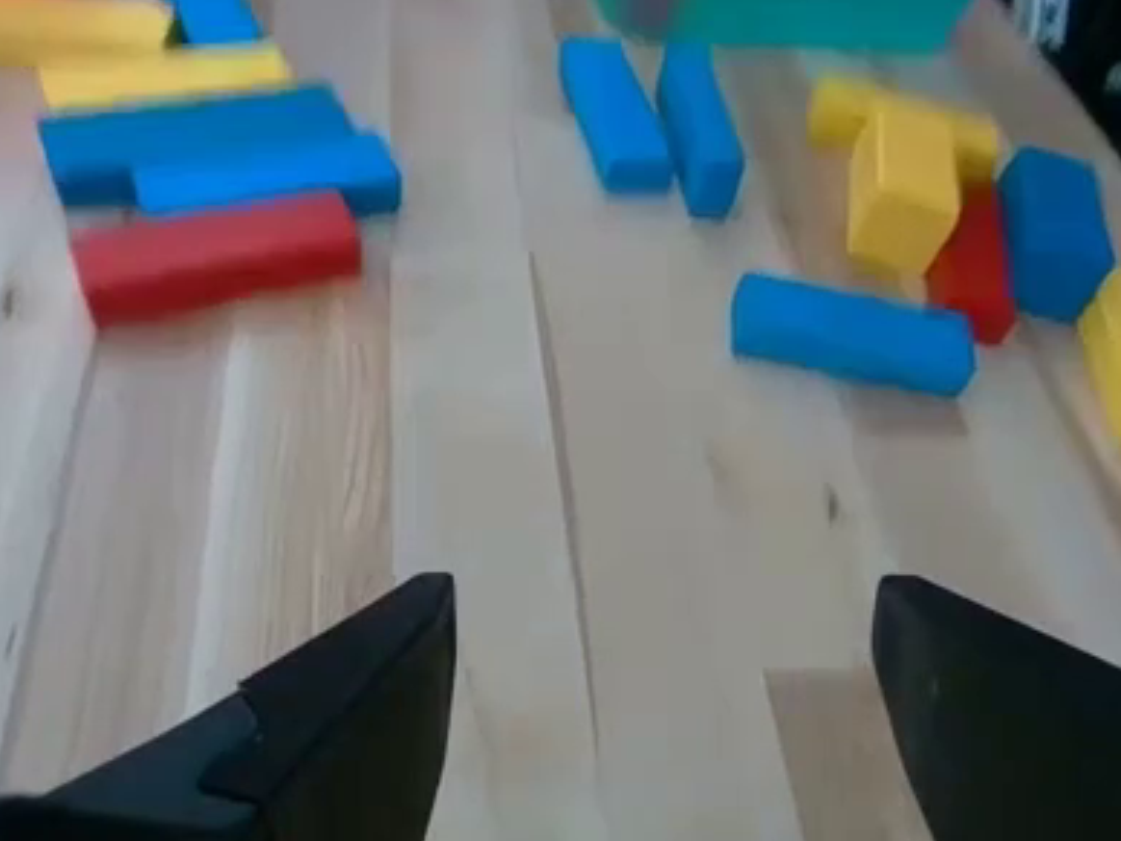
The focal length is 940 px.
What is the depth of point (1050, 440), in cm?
29.5
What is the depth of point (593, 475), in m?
0.254
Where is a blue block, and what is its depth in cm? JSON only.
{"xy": [611, 105], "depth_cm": 33.8}
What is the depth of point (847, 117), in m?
0.369
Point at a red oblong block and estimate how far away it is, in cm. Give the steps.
Location: (969, 284)
Opposite edges: (927, 272), (1007, 261)
Apparent span = sqrt((1007 - 927)**2 + (272 - 261)**2) = 81 px
Actual span ~ 2.7 cm
Distance from the camera = focal length * actual span / apparent span = 940 * 2.7 / 81 = 31.3 cm
